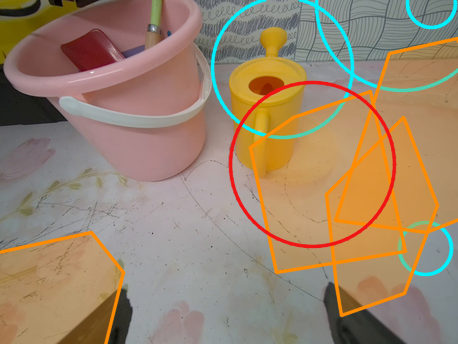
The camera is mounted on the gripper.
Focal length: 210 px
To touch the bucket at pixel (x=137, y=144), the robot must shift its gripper 4.3 inches to the left, 0.5 inches up and 7.2 inches forward.
